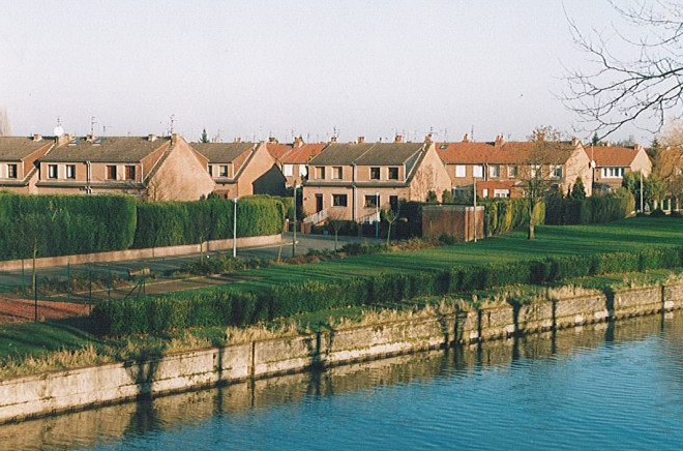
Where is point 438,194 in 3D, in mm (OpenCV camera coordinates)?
(7883, -2488, 77981)

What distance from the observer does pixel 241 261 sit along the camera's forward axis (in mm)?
45726

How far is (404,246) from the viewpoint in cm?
5631

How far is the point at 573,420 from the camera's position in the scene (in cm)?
2394

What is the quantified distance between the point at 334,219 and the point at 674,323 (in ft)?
126

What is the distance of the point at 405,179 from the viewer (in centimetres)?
7384

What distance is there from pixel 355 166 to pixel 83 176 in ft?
68.7

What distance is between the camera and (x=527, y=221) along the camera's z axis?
7233 centimetres

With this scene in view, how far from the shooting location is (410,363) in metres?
30.6

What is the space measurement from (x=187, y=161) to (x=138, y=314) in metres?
45.0

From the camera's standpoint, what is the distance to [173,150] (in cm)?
7085

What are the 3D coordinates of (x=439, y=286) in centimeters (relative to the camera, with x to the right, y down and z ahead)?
(391, 242, 3831)

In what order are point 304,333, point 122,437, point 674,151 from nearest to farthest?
point 122,437, point 304,333, point 674,151

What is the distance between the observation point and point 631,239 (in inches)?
2574

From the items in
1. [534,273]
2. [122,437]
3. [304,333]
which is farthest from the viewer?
[534,273]

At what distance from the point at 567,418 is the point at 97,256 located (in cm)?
3116

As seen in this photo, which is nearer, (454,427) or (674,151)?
(454,427)

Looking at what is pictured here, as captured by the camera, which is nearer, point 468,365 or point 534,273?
point 468,365

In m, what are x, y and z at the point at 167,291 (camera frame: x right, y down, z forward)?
(-6.82, 2.57, 37.40)

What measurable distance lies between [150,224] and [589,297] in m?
24.8

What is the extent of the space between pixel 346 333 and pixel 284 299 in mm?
3181

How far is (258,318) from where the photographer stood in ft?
103

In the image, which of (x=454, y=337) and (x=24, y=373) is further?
(x=454, y=337)
